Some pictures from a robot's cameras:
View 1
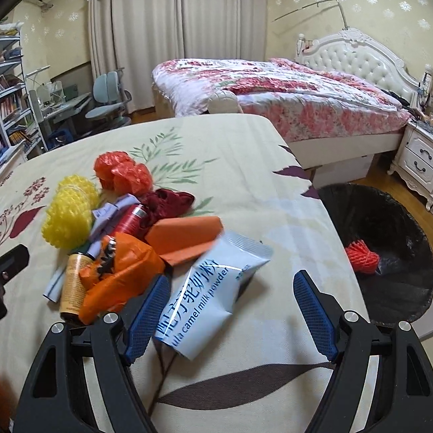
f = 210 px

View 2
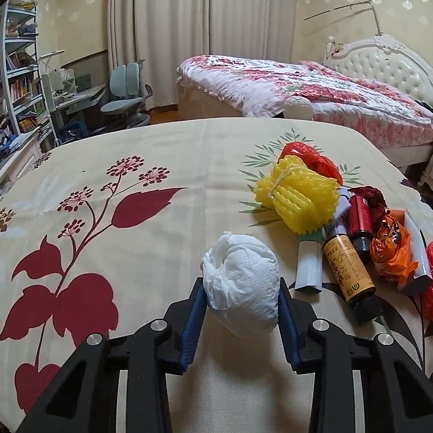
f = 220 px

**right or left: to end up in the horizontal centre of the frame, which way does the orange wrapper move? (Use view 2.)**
left

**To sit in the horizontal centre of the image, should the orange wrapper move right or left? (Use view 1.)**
right

